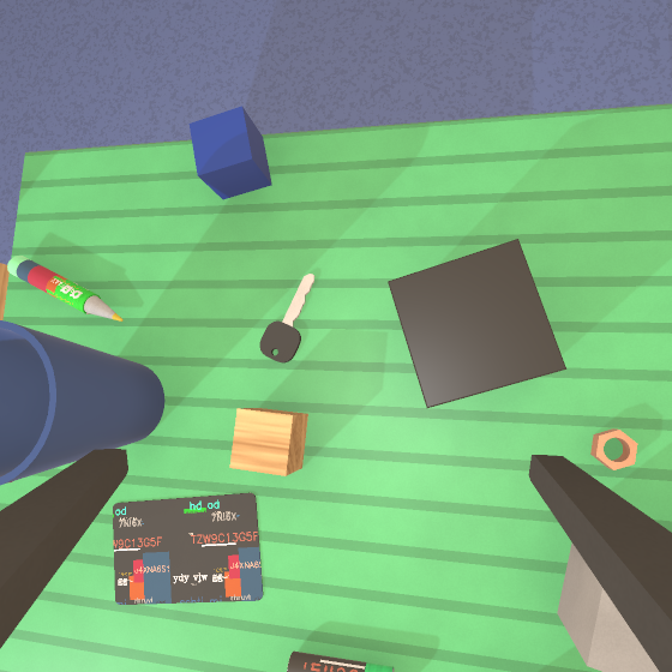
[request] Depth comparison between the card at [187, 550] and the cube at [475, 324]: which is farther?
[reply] The card
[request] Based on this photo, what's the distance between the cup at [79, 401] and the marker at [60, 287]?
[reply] 12 cm
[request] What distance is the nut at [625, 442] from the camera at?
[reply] 22 cm
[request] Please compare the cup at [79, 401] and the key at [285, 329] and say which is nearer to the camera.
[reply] The cup
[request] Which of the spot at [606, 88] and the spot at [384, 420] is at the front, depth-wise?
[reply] The spot at [384, 420]
